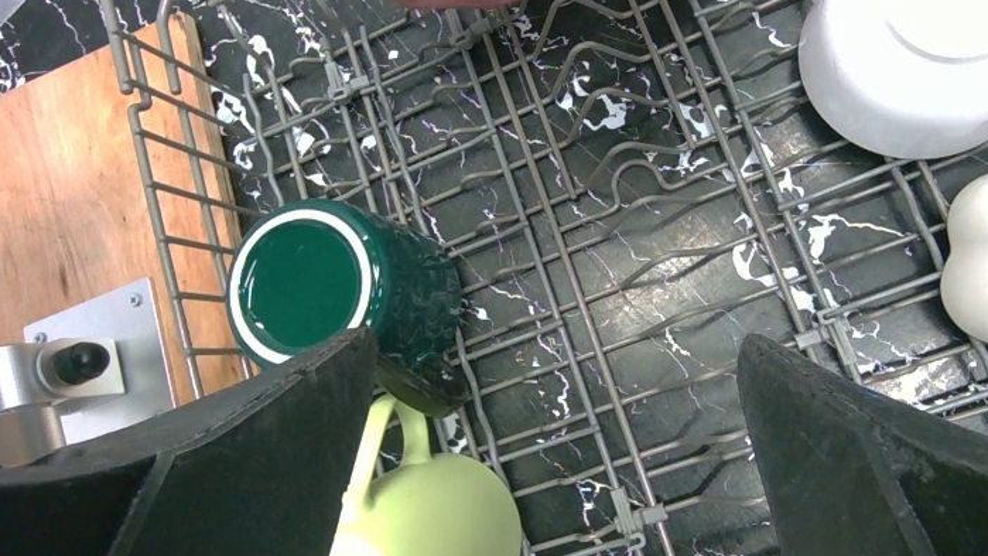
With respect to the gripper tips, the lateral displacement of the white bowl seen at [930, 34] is 0.157 metres right.
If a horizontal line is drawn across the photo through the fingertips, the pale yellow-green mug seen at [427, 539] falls below it.
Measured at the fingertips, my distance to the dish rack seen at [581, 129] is 0.222 metres.
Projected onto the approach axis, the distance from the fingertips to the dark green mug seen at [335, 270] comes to 0.088 metres.
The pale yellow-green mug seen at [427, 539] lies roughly 0.145 metres from the fingertips.
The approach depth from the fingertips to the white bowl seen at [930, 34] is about 0.158 metres.
